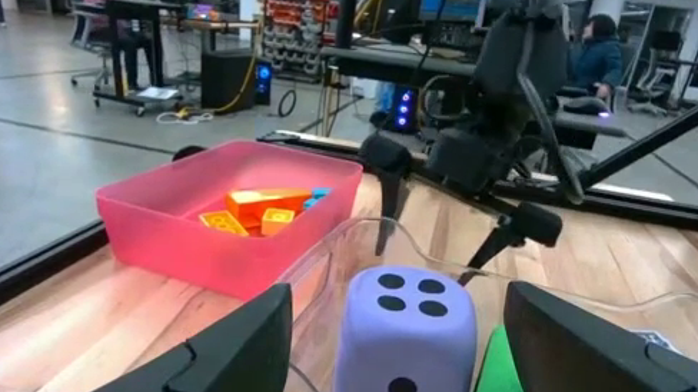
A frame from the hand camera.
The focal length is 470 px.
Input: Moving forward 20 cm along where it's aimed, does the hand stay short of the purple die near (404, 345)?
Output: No
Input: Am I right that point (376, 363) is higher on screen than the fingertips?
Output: No
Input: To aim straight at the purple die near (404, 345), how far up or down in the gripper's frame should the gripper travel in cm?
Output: Down: 10.2 cm
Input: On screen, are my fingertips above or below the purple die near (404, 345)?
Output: Above
